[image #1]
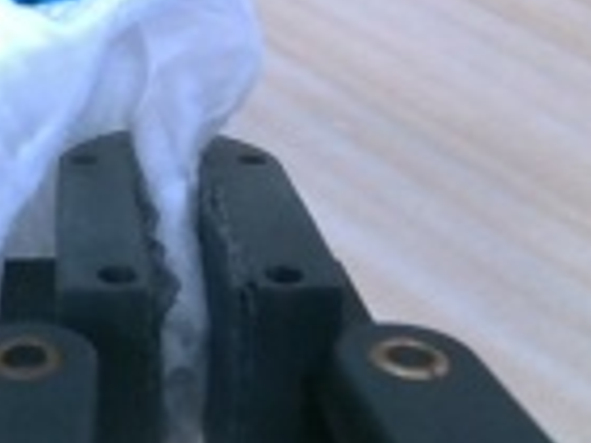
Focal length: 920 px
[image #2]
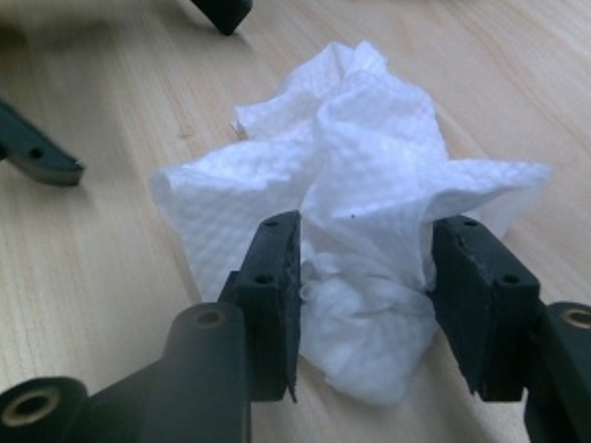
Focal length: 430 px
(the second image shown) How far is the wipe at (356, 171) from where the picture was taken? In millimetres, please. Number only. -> 94
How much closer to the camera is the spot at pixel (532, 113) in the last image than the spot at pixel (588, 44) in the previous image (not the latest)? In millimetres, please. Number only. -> 27
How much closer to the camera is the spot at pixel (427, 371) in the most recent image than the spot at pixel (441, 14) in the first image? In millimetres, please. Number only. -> 77
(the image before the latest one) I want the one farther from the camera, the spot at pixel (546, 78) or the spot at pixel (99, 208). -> spot at pixel (546, 78)
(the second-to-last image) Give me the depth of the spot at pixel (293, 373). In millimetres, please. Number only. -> 68
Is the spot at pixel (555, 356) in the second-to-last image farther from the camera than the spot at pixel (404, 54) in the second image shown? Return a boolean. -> false
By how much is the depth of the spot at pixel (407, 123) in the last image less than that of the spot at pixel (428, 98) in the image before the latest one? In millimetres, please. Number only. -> 51
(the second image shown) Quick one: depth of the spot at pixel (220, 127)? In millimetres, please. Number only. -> 151
